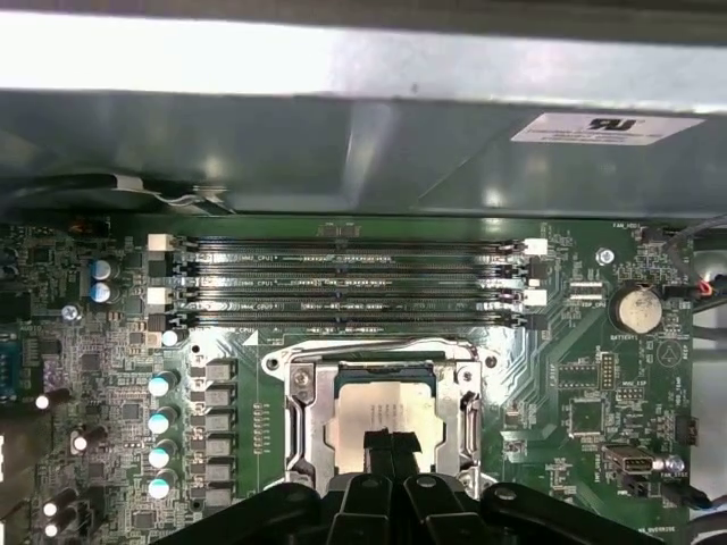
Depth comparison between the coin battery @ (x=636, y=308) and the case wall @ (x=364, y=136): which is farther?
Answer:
The coin battery
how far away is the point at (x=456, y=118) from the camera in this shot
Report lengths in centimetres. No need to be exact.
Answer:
8 centimetres
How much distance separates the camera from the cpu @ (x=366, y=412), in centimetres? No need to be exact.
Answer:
19 centimetres
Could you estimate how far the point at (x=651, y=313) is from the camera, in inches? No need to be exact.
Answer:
8 inches
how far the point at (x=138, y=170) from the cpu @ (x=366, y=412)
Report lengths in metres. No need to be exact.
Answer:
0.12 metres
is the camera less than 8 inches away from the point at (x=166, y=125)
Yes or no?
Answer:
Yes
